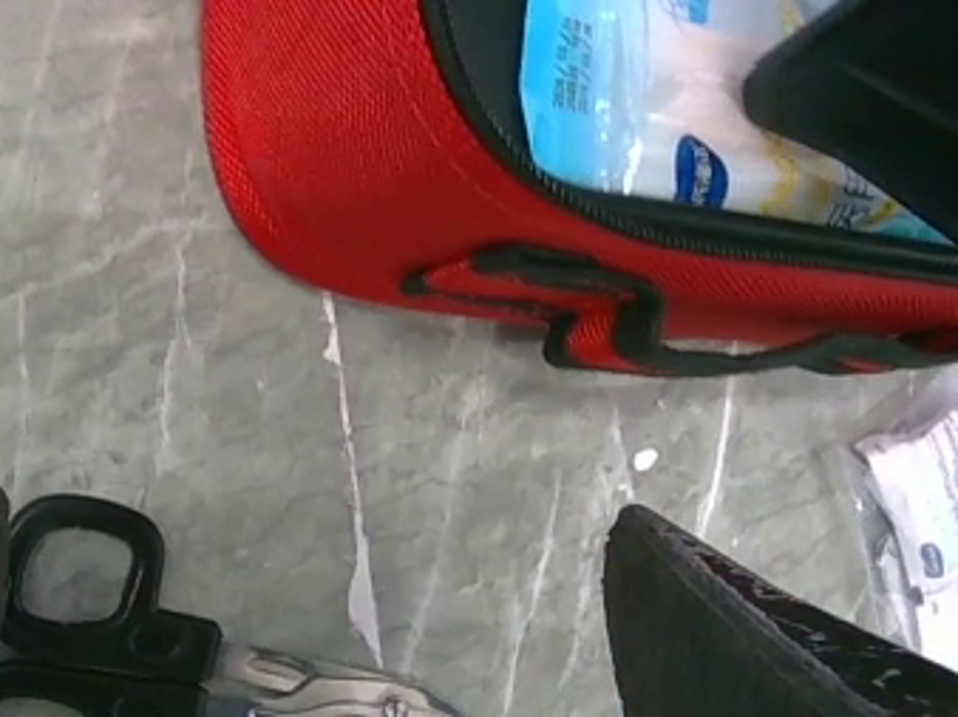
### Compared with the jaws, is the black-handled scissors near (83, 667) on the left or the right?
That's left.

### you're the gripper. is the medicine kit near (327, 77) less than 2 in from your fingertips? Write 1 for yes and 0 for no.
0

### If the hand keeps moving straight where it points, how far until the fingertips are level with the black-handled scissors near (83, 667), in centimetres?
Approximately 1.2 cm.

